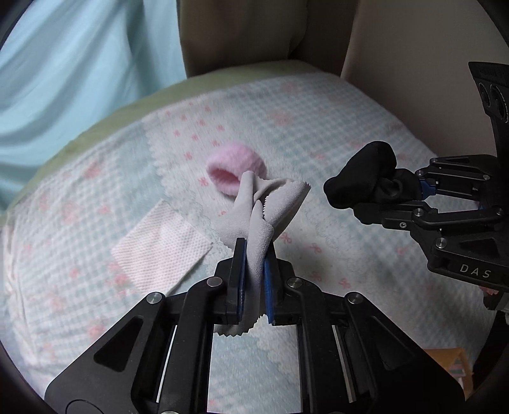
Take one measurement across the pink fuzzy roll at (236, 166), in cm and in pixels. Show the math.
Physical size ≈ 6.6 cm
Opposite edges: (212, 181), (257, 153)
Size in pixels = sqrt((257 - 212)^2 + (181 - 153)^2) = 53 px
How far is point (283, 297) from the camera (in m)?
0.075
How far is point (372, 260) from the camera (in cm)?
21.9
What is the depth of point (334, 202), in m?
0.121
